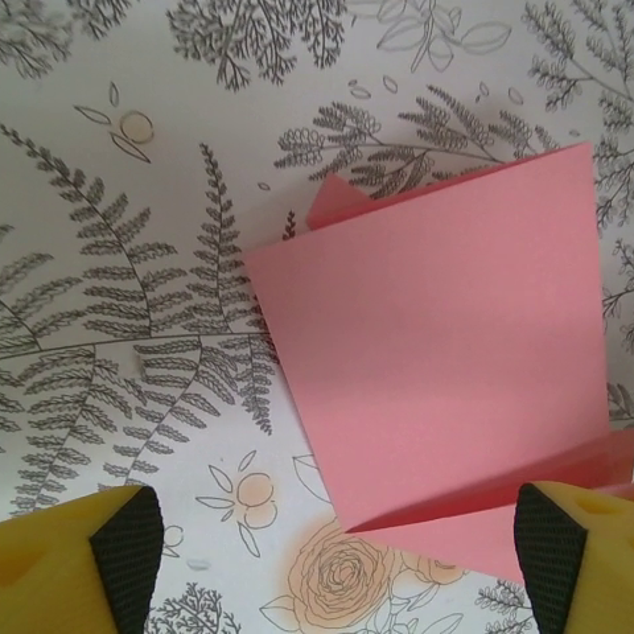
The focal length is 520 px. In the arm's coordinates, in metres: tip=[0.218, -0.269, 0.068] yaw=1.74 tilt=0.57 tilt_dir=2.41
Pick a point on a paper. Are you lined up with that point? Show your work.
Paper: pixel (436, 317)
Spot straight below the gripper: (248, 424)
Gap right in the picture ≈ 0.049 m
Gap up in the picture ≈ 0.028 m
Picture right, in the arm's axes = (cos(yaw), sin(yaw)) = (cos(1.74), sin(1.74)) = (-0.168, 0.986)
Picture up, in the arm's axes = (-sin(yaw), cos(yaw)) = (-0.986, -0.168)
Move = gap right × picture right + gap up × picture up = 0.049 × (-0.168, 0.986) + 0.028 × (-0.986, -0.168) = (-0.036, 0.044) m
Target = tip + move = (0.218, -0.269) + (-0.036, 0.044) = (0.182, -0.225) m
Distance to move = √((-0.036)² + 0.044²) = 0.057 m
Lined up (within 0.02 m)? 0.057 ≥ 0.02, so no
